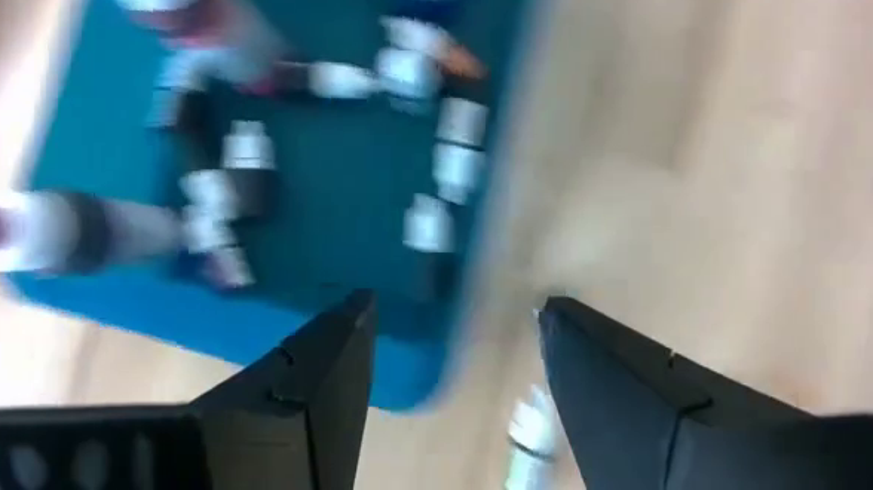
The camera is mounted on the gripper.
Query: How far left/right must the TCP travel to sit in line with the bottle at (x=55, y=232)? Answer in cm.
Result: 14.3 cm left.
Query: How far does the TCP still need to travel forward to reach the level of the bottle at (x=55, y=232)? Answer in cm.
Result: 6.6 cm.
